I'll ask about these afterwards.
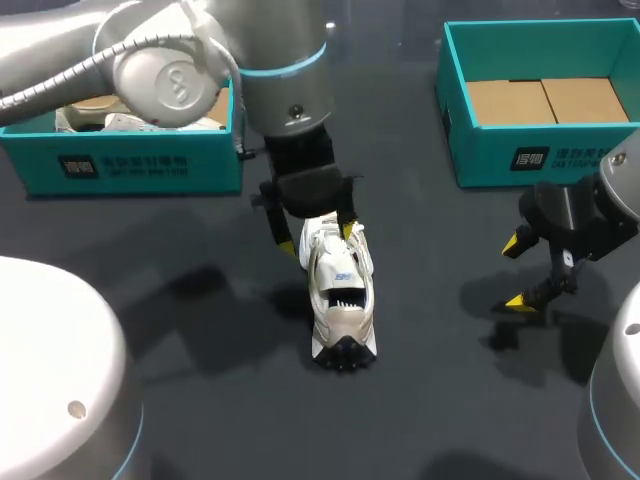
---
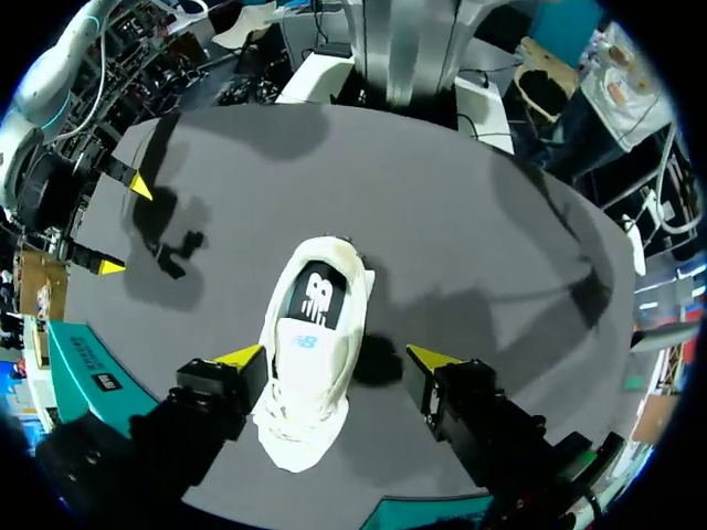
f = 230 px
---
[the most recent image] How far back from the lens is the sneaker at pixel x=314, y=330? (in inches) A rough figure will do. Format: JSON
{"value_in": 8}
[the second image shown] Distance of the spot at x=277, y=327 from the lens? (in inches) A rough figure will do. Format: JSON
{"value_in": 8}
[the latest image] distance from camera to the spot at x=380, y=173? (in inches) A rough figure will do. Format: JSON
{"value_in": 13}
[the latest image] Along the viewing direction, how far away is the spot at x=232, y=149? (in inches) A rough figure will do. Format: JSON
{"value_in": 14}
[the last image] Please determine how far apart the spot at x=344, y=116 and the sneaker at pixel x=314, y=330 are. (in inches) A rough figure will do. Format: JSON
{"value_in": 14}
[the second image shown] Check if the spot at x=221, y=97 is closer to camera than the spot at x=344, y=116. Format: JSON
{"value": false}
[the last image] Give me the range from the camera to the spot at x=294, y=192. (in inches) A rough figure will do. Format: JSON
{"value_in": 13}
